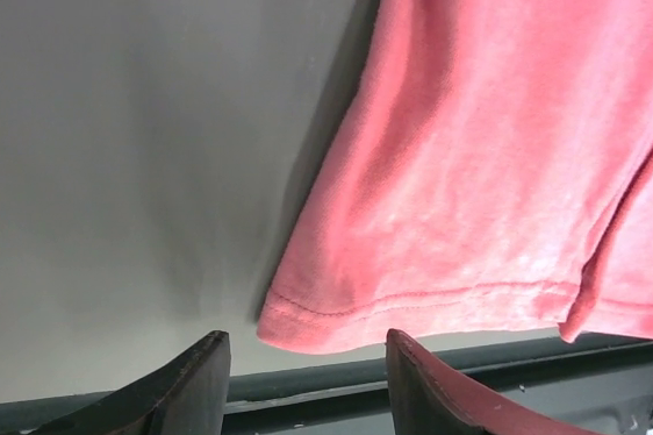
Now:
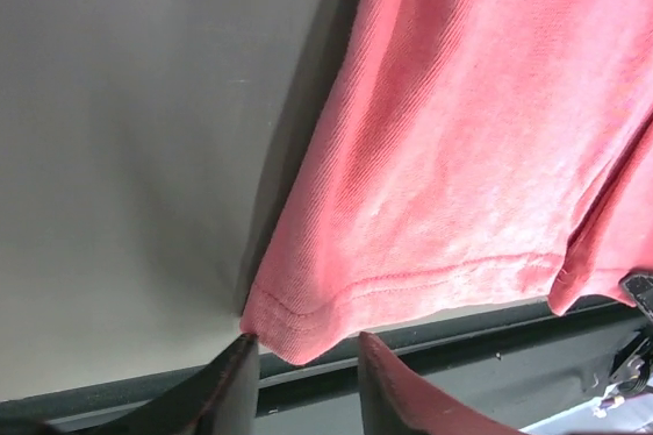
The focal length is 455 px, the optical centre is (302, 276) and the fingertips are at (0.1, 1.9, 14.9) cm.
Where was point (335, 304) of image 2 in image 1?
[354, 315]
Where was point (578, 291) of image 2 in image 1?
[585, 318]
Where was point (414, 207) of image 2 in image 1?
[426, 229]
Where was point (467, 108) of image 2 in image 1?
[471, 144]
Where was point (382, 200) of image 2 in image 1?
[395, 221]
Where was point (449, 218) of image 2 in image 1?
[460, 241]
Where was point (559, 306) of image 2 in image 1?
[568, 333]
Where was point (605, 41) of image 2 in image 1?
[598, 88]
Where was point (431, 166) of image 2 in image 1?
[441, 194]
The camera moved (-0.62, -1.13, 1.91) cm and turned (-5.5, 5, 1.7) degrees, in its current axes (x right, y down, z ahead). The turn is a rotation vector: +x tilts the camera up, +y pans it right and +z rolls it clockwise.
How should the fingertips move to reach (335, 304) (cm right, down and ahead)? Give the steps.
Match in image 1: (354, 315)
Lens distortion: small
With the camera's turn undone = (354, 315) rotated by (5.5, -5, -1.7) degrees = (314, 270)
Shift in y = 270 - 304 = -34 px
Pixels from centre = 270 - 276 = -6 px
Depth = (focal length × move down - pixels from centre × move ahead) / shift = (455 × (-1.13) - (-6) × 1.91) / (-34) = (-514.15 - (-11.46)) / (-34) = -502.69 / (-34) = 14.8 cm
Right of the camera = (x - centre x) × depth / focal length = (335 - 302) × 14.8 / 455 = 1.1 cm
Down from the camera = (y - centre y) × depth / focal length = (304 - 276) × 14.8 / 455 = 0.9 cm
Offset = (right, down, depth) - fingertips = (1.1, 0.9, 14.8) - (0.1, 1.9, 14.9) = (1.0, -1.0, -0.1) cm
Between the fingers? maybe
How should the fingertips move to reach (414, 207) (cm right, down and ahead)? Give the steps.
Match in image 1: (426, 229)
Lens distortion: small
With the camera's turn undone = (426, 229) rotated by (5.5, -5, -1.7) degrees = (384, 183)
Shift in x = 384 - 414 = -30 px
Pixels from centre = 384 - 302 = 82 px
Depth = (focal length × move right - pixels from centre × move ahead) / shift = (455 × (-0.62) - 82 × 1.91) / (-30) = (-282.1 - 156.62) / (-30) = -438.72 / (-30) = 14.6 cm
Right of the camera = (x - centre x) × depth / focal length = (414 - 302) × 14.6 / 455 = 3.6 cm
Down from the camera = (y - centre y) × depth / focal length = (207 - 276) × 14.6 / 455 = -2.2 cm
Offset = (right, down, depth) - fingertips = (3.6, -2.2, 14.6) - (0.1, 1.9, 14.9) = (3.5, -4.1, -0.3) cm
Between the fingers? no
